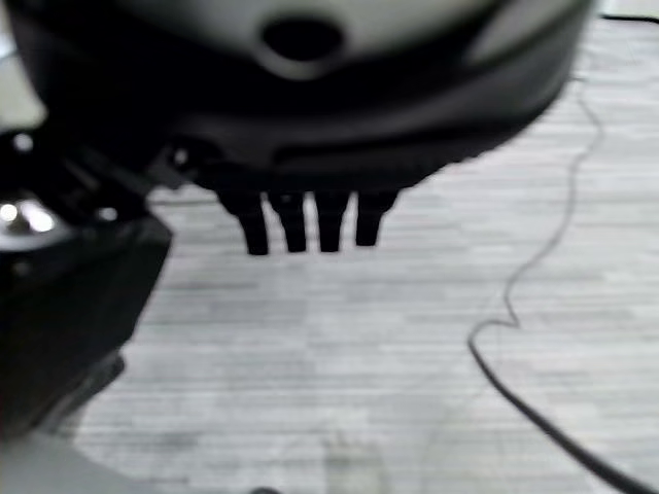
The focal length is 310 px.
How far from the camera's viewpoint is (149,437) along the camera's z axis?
1.811ft

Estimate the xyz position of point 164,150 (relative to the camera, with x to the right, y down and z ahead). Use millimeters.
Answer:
(-33, -22, 61)

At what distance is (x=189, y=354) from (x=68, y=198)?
0.671 meters

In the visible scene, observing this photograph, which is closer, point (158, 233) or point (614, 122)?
point (158, 233)

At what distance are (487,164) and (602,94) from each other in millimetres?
851

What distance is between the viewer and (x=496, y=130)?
0.062 meters

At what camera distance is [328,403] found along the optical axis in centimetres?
59.0

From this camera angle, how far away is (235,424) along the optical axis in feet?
1.857

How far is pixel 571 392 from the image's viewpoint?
1.968ft

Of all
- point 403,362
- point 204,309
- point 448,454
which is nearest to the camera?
point 448,454

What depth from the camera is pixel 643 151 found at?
3.601 feet

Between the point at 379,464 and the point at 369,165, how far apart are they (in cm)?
59.7

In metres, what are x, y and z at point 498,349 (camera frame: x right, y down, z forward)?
(0.365, 0.195, 0.661)

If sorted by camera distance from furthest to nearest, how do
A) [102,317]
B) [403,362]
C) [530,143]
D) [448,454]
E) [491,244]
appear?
[530,143], [491,244], [403,362], [448,454], [102,317]

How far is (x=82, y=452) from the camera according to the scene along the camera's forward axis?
53.5 centimetres

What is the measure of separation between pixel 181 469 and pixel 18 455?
55.9cm

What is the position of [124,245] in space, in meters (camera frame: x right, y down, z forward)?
(-0.045, -0.003, 0.068)

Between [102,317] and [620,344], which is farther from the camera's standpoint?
[620,344]

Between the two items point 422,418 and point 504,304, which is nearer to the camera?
point 422,418

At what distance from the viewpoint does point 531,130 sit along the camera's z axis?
1.215 m

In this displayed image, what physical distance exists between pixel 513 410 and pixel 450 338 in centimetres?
16.8

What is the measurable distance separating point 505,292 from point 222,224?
0.773 meters

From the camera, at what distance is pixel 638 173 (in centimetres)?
102.2
